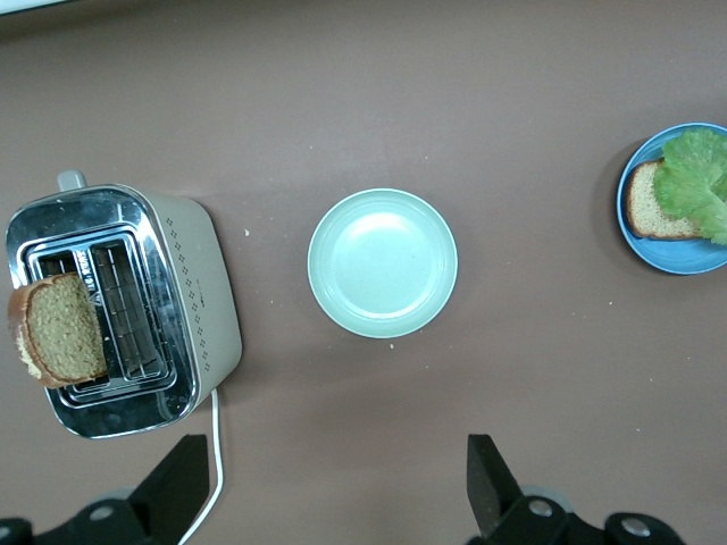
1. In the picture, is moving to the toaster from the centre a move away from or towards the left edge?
towards
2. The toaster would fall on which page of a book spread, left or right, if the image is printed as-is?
left
